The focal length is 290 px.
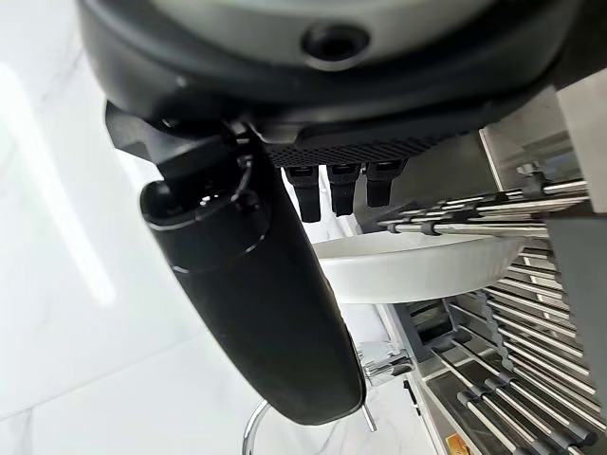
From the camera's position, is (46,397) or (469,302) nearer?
(469,302)

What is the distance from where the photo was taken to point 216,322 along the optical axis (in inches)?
2.55

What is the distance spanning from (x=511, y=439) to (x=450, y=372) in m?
0.130

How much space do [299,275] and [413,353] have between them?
0.384m

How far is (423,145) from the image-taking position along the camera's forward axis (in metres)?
0.077

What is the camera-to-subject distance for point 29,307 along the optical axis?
50.7 cm

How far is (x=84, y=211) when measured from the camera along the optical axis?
511 mm

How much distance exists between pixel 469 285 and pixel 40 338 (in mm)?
679

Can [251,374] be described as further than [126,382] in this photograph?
No

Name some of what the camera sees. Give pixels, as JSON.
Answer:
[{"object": "plate", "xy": [417, 266]}]

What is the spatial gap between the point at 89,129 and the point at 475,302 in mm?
661

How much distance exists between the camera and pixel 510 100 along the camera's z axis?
4.8cm

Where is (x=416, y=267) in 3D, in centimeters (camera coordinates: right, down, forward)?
(5.8, 1.6, 14.5)

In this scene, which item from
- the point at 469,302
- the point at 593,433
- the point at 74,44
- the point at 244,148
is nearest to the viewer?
the point at 244,148

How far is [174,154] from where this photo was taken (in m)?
0.055

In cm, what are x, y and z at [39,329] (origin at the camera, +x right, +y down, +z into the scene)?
(-46.9, 16.6, 50.8)

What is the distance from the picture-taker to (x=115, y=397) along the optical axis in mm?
518

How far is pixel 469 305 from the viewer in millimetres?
349
